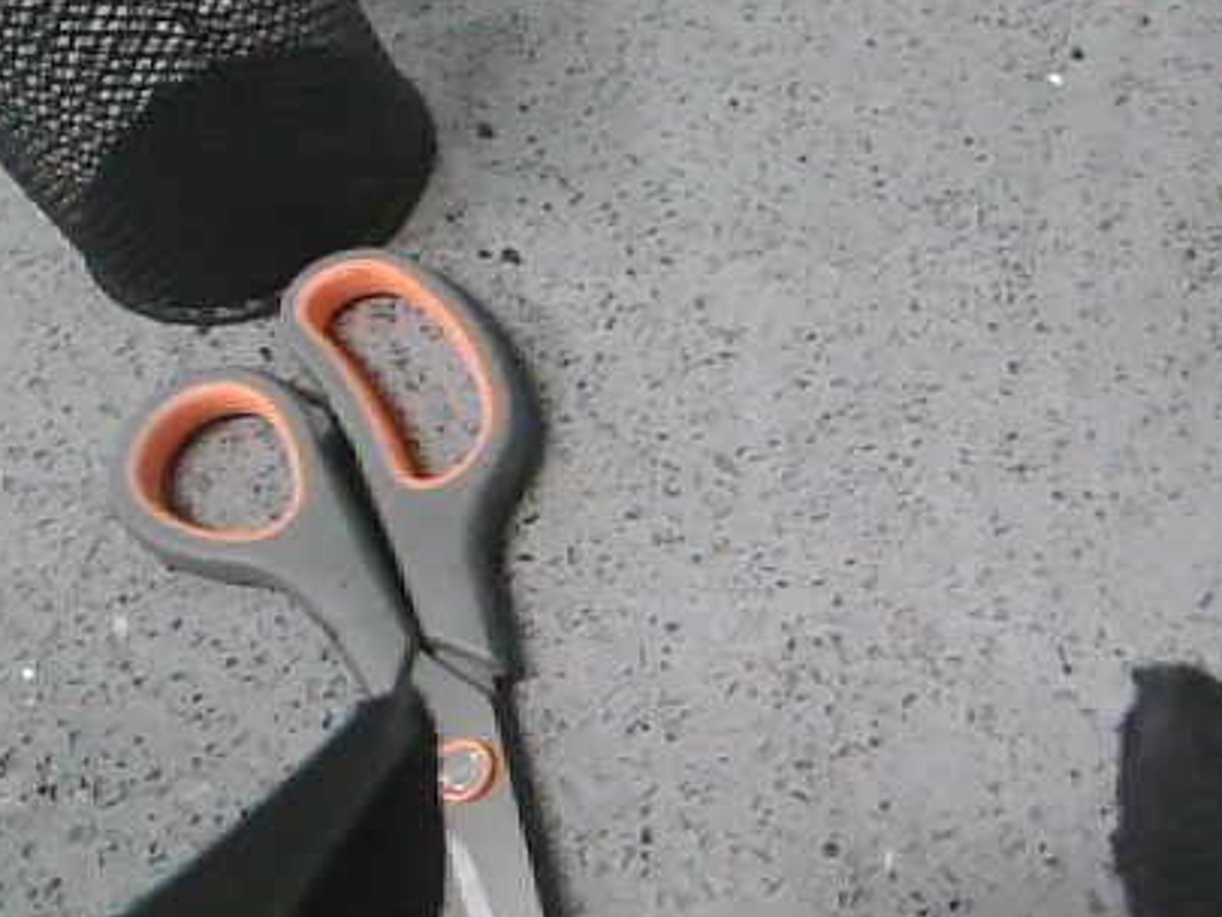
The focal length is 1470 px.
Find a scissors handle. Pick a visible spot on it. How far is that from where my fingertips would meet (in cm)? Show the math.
Where the fingertips would meet: pixel (801, 789), depth ≈ 11.7 cm
Scissors handle: pixel (442, 517), depth ≈ 27.3 cm
Ahead = object depth - fingertip depth = 27.3 - 11.7 = 15.6 cm
Right of the fingertips ≈ -6.5 cm
Down from the fingertips ≈ -0.8 cm
Distance = sqrt(ahead^2 + right^2 + down^2) = sqrt(15.6^2 + (-6.5)^2 + (-0.8)^2) = 16.9 cm
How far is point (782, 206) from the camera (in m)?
0.315
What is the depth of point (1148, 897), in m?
0.109
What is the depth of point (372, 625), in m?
0.264
